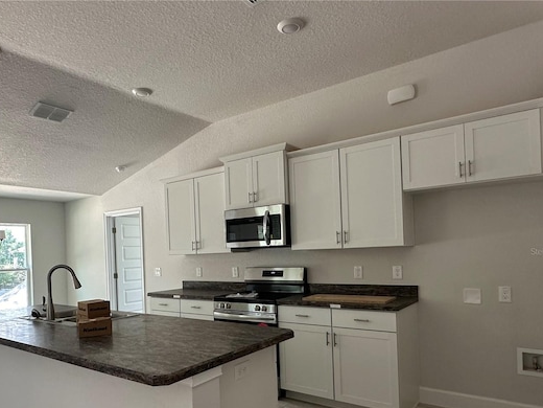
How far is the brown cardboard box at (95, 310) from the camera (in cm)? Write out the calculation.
Edge pixels: (76, 311), (110, 307)
Physical size ≈ 19.2 cm
Size in the image = √((110 - 76)² + (311 - 307)²) = 34 px
Focal length ≈ 390 px
Depth = focal length · physical size / size in the image = 390 · 19.2 / 34 = 220.2 cm
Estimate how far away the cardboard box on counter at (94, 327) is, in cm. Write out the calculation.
Edge pixels: (77, 329), (112, 326)
Physical size ≈ 19.1 cm
Size in the image = √((112 - 77)² + (329 - 326)²) = 35 px
Depth = focal length · physical size / size in the image = 390 · 19.1 / 35 = 212.8 cm
